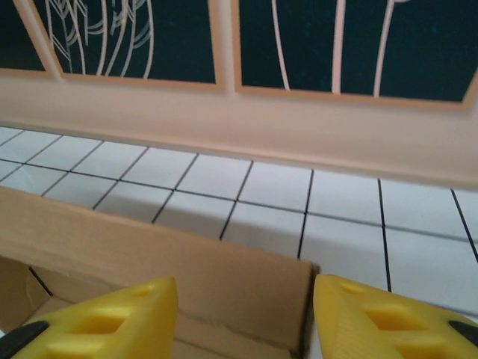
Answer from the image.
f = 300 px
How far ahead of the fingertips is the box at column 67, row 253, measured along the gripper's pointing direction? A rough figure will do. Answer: approx. 7 centimeters
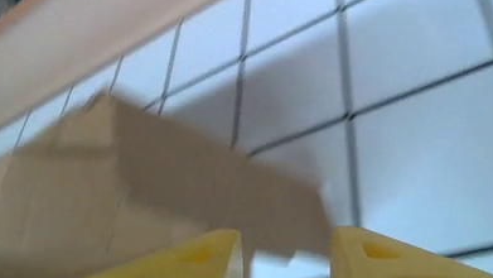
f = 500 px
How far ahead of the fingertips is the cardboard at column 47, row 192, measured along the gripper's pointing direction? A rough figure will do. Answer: approx. 9 centimeters
